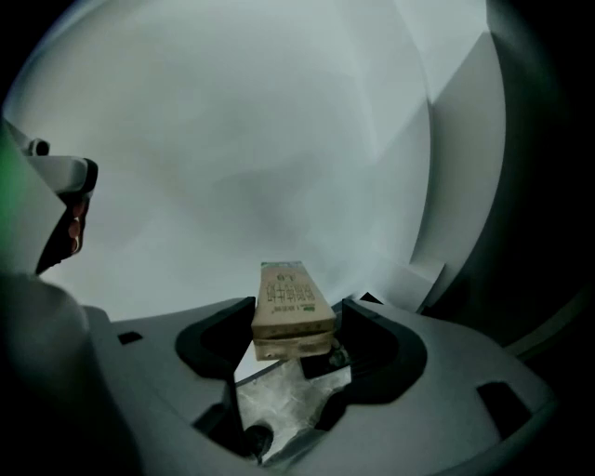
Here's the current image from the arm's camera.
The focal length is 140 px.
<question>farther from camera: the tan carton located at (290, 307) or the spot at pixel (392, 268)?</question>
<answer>spot at pixel (392, 268)</answer>
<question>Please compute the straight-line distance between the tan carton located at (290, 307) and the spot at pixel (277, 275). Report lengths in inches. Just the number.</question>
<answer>1.3</answer>
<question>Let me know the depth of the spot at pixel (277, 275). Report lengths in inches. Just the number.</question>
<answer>4.4</answer>
